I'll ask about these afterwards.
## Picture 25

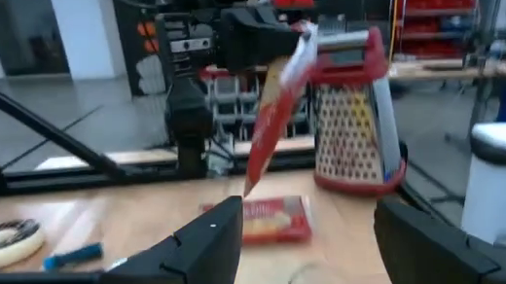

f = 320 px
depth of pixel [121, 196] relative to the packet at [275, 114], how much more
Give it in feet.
1.1 ft.
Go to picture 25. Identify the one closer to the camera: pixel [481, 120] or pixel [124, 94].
Pixel [481, 120].
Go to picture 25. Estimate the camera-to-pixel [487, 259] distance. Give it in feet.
0.2 ft.
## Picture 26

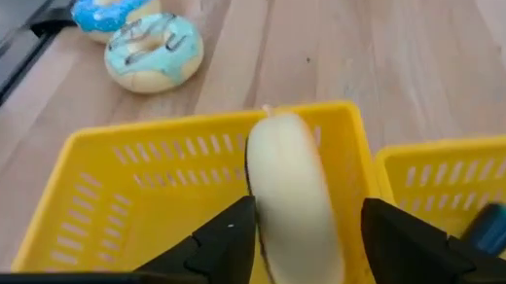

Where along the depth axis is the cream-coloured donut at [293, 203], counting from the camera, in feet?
0.3 ft.
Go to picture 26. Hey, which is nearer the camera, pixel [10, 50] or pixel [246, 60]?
Pixel [246, 60].
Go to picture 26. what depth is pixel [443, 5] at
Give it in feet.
0.9 ft.
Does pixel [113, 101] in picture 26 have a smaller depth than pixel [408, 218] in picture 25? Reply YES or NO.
NO.
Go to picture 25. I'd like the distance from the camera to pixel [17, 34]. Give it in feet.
15.9 ft.
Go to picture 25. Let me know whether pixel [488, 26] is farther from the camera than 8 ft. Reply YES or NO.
YES.
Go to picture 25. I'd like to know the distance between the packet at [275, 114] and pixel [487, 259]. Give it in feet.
0.6 ft.
